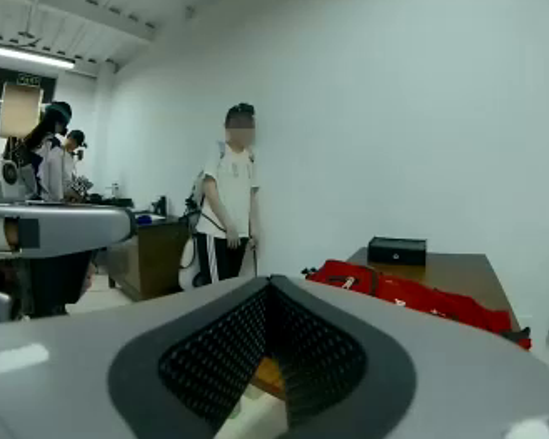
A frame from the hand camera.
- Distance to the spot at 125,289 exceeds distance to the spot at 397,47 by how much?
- The spot at 125,289 sits 104.5 centimeters further back.
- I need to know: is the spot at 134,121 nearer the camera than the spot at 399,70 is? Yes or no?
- No
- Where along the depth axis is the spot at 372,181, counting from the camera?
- Approximately 119.0 centimeters.
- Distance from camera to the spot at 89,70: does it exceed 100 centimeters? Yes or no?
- Yes
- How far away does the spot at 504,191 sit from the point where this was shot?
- The depth is 86.4 centimeters.
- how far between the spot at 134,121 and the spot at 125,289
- Looks like 182.7 centimeters.
